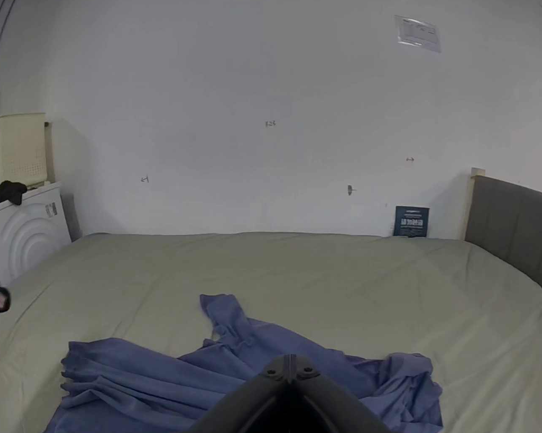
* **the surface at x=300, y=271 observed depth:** 645 mm
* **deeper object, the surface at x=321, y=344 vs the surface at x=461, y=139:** the surface at x=461, y=139
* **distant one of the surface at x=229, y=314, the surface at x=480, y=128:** the surface at x=480, y=128
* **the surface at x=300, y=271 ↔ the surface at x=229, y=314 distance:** 271 mm
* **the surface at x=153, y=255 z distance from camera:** 800 mm
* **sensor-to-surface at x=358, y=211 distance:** 1003 mm
